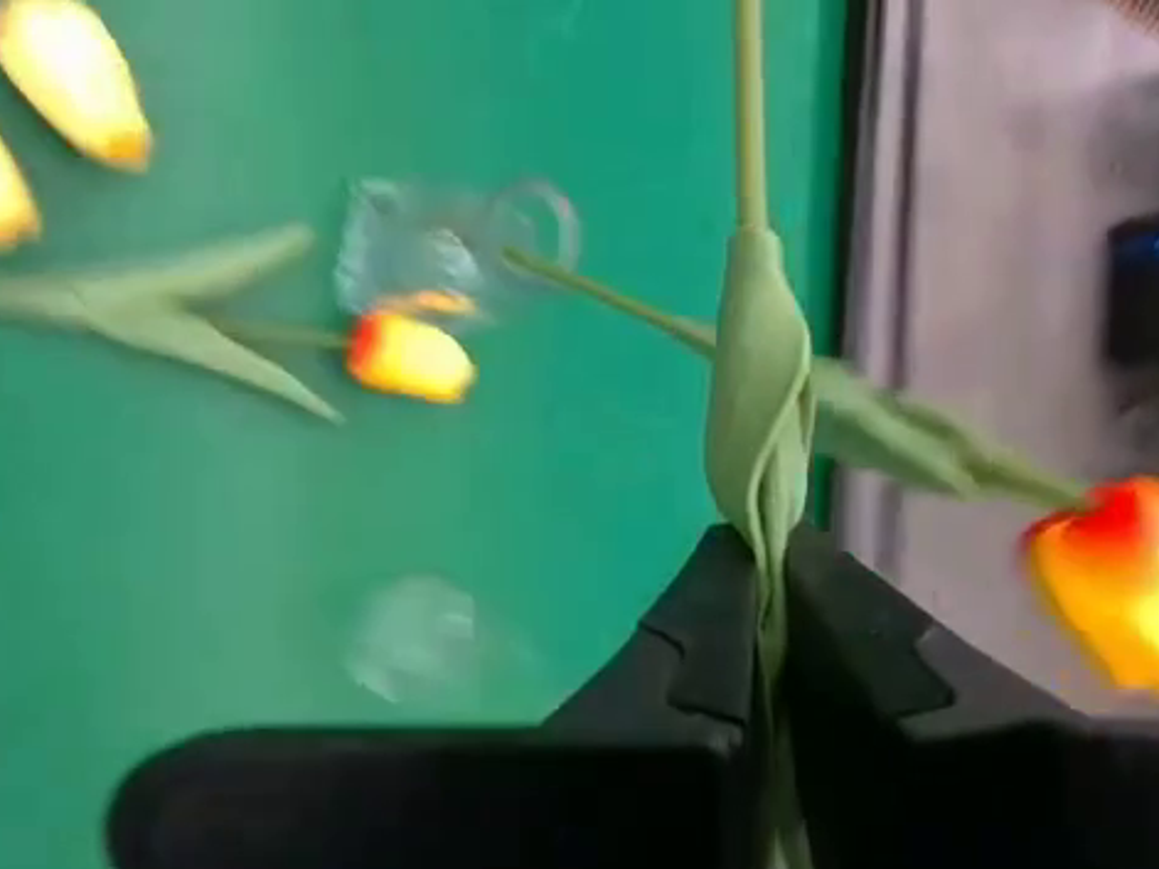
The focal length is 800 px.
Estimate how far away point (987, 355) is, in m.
2.22
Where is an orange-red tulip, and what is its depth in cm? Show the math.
Location: (407, 355)
Endpoints: (351, 339), (470, 379)
Size in the image = sqrt((470 - 351)**2 + (379 - 339)**2) = 126 px
Actual size ~ 4.9 cm
Depth = focal length * actual size / size in the image = 800 * 4.9 / 126 = 31.1 cm
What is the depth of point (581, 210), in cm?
39.5
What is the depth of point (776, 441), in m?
0.10
